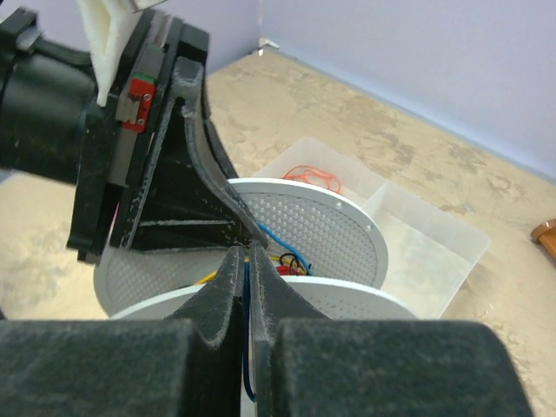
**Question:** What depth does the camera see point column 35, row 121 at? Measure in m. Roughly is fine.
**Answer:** 0.13 metres

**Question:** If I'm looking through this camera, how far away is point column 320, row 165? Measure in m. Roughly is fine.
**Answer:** 0.60 metres

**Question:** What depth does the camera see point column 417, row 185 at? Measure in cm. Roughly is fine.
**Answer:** 60 centimetres

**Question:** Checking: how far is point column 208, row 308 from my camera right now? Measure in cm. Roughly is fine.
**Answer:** 8 centimetres

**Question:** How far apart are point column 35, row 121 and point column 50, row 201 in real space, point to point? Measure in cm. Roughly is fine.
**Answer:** 50 centimetres

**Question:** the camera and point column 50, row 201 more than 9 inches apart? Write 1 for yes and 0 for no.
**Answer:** 1

